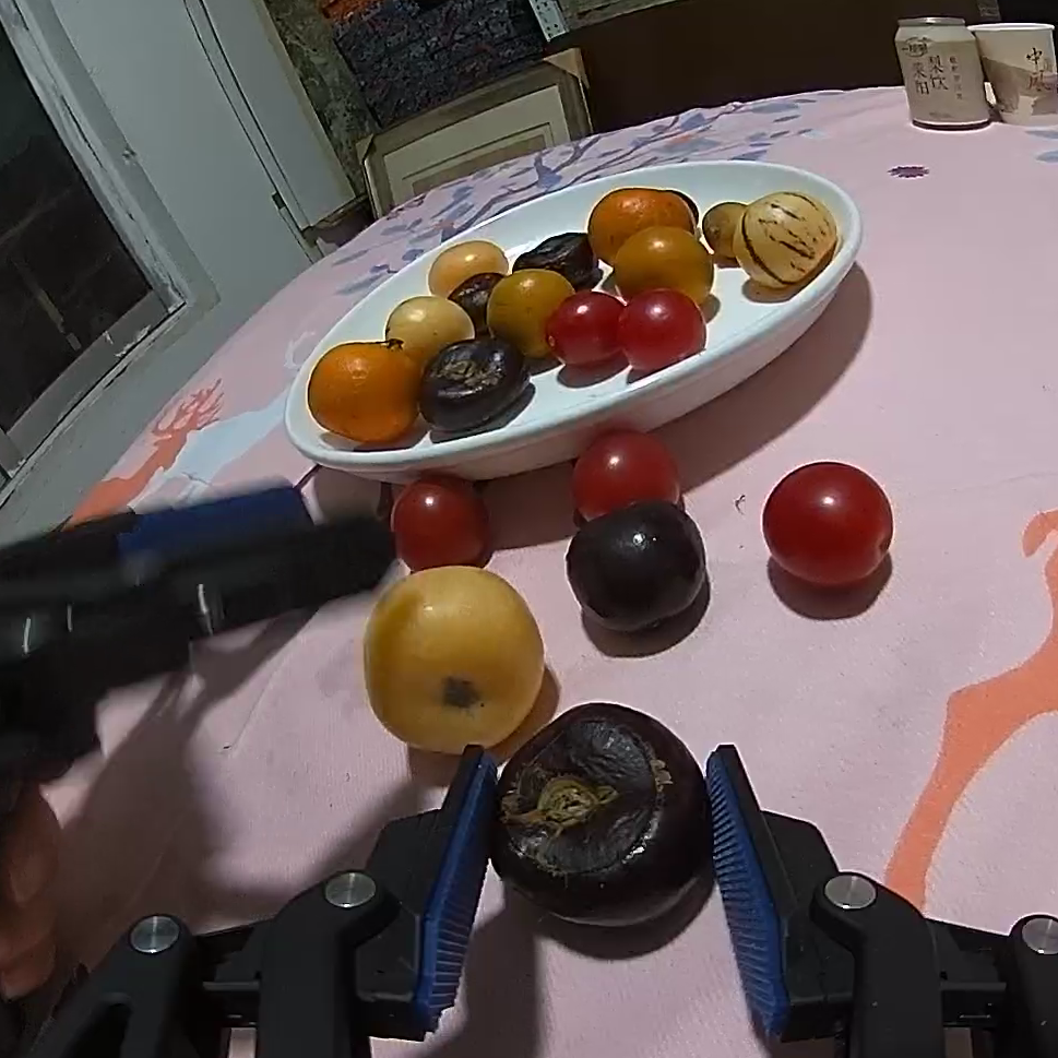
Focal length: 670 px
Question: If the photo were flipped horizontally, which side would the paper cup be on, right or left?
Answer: left

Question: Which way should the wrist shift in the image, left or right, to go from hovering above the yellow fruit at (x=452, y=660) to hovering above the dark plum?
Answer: right

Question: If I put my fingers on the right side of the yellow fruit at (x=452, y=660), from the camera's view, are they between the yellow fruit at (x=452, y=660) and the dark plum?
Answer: yes

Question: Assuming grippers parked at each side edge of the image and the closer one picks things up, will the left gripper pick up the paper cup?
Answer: no

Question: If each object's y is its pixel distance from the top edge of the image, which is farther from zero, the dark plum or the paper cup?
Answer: the dark plum

